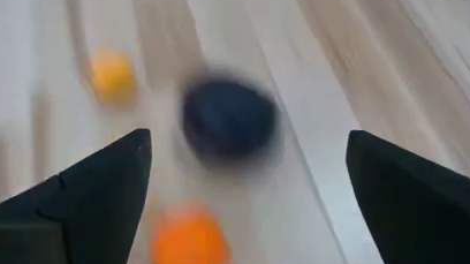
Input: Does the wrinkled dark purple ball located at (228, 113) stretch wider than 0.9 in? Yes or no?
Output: yes
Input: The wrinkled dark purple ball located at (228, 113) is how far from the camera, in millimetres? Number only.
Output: 200
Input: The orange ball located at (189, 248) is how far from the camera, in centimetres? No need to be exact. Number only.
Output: 19
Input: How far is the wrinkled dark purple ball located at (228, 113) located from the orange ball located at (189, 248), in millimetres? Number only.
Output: 72
